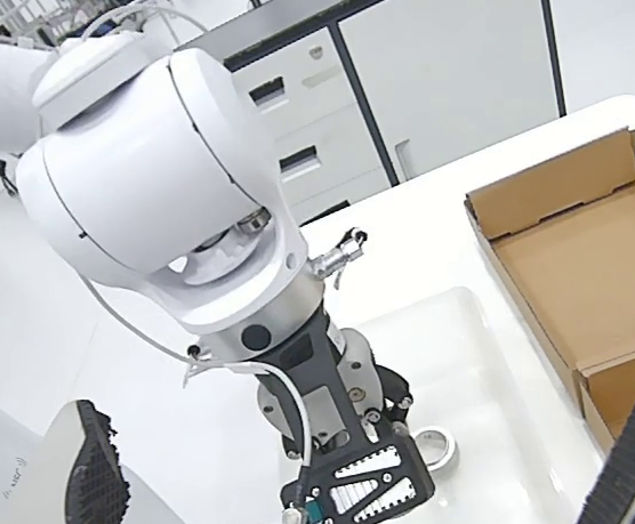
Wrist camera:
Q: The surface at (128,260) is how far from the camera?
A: Approx. 10 inches.
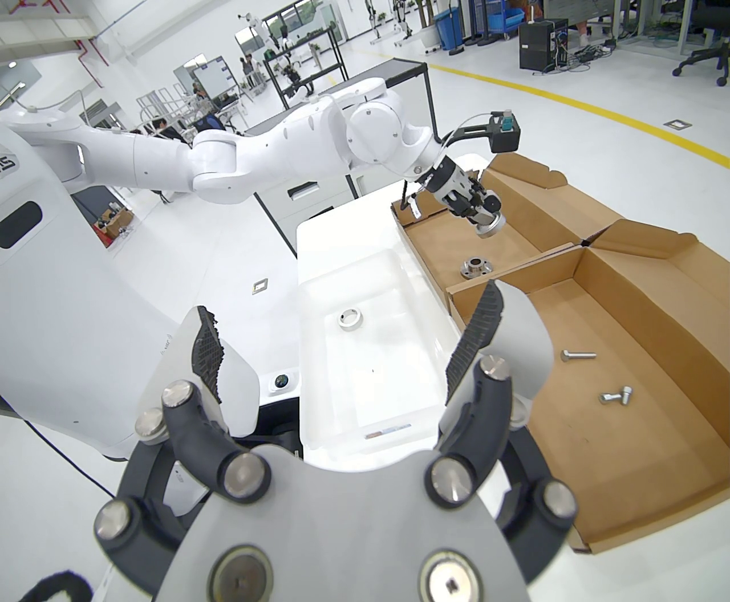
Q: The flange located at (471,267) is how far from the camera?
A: Approx. 20 inches.
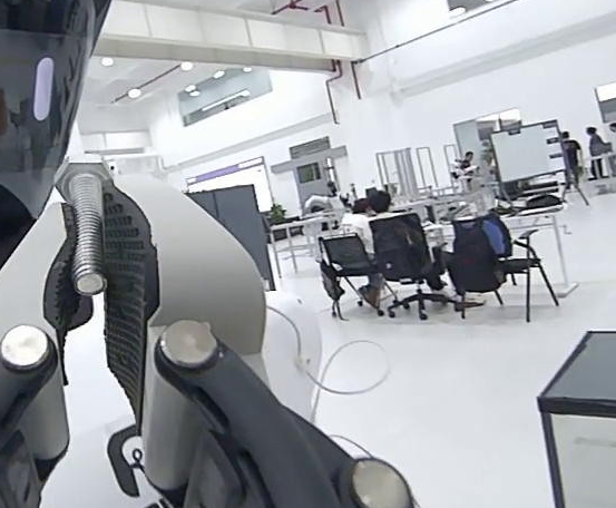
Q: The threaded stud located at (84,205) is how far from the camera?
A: Approx. 5 inches.
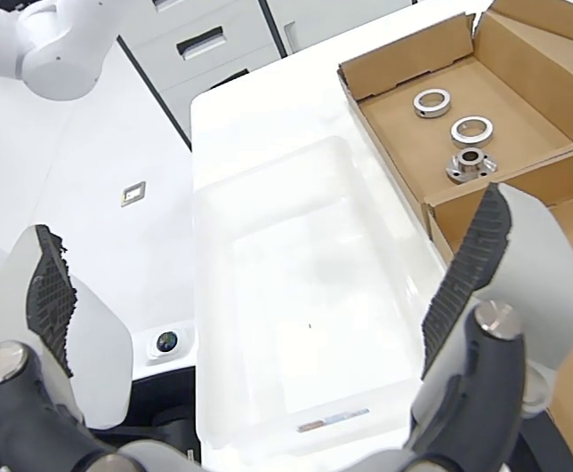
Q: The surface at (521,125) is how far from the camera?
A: Approx. 21 inches.
